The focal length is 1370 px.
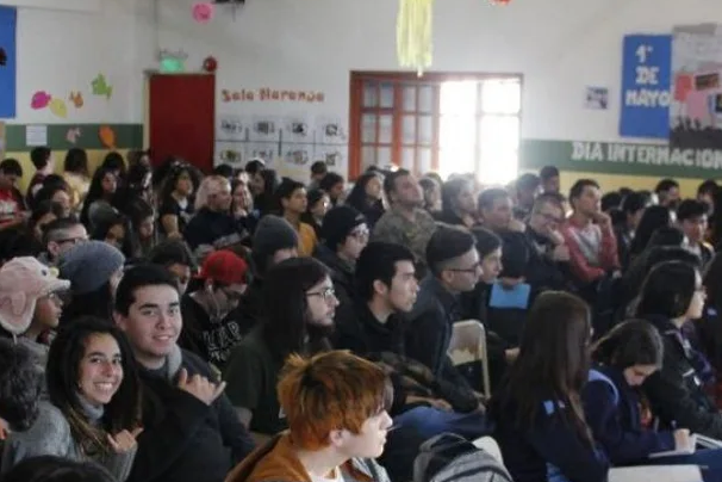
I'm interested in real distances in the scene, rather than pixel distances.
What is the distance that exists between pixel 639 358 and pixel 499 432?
55 cm

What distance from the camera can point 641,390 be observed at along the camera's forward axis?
14.5 ft

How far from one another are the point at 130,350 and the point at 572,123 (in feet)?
30.7

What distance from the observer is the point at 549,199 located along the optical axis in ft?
25.0

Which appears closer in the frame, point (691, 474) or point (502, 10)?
point (691, 474)

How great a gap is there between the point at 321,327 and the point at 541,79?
8438 mm

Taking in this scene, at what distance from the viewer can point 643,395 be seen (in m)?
4.44

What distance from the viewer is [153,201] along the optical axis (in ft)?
26.5

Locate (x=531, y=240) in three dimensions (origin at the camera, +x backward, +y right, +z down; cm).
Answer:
(-743, 93, 0)

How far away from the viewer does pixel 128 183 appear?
31.3ft

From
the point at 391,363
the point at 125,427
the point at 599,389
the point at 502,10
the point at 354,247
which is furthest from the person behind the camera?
the point at 502,10

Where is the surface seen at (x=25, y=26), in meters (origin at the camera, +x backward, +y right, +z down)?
(-12.83, -3.09, -1.96)

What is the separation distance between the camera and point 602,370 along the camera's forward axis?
4.19 m

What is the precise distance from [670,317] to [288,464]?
8.07 feet

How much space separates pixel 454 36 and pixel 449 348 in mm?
7982

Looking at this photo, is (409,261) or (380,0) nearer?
(409,261)

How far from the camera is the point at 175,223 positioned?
7760 millimetres

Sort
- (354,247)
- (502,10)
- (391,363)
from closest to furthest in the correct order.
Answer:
(391,363) → (354,247) → (502,10)

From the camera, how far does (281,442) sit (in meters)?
2.84

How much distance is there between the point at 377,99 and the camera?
43.8 ft

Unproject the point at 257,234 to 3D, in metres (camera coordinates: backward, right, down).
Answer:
(-6.04, -0.45, -0.03)

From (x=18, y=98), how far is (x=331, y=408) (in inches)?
419

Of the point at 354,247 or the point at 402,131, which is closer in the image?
the point at 354,247
